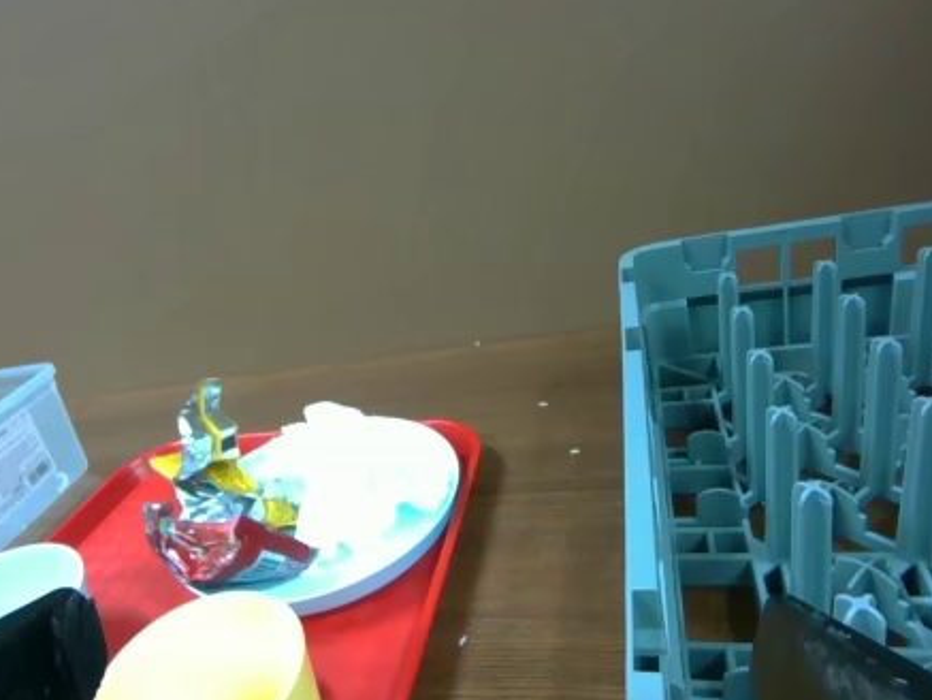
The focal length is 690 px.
Q: How far in front of the end effector tip, along its axis, is the yellow cup @ x=207, y=694?
A: The axial distance from the jaws to the yellow cup @ x=207, y=694 is 0.120m.
Q: Which direction, left or right, aligns the end effector with the yellow cup @ x=207, y=694?
A: To center on the yellow cup @ x=207, y=694, the arm must translate left.
